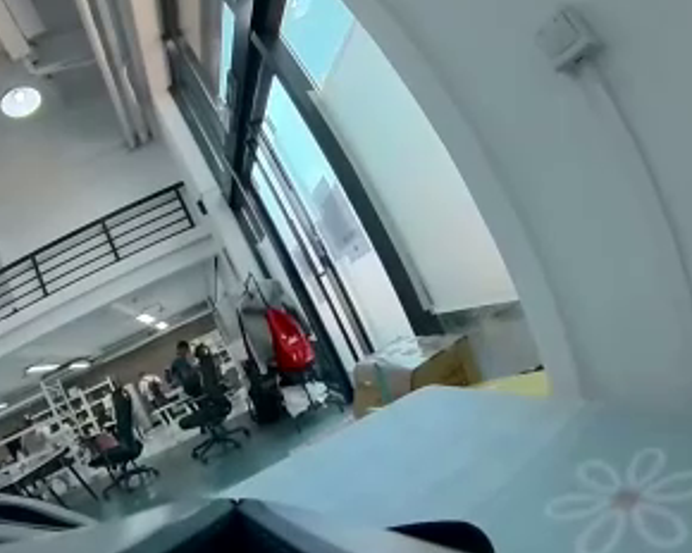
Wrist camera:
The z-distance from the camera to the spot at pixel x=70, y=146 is 13.3 ft.
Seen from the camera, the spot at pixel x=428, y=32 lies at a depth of 2.6 ft.
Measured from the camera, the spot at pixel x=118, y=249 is 14.4 ft away.
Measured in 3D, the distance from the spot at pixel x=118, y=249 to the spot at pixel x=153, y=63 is 8.3 ft.
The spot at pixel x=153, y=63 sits 12.7 ft from the camera.
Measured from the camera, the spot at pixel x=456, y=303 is 5.6 ft away.
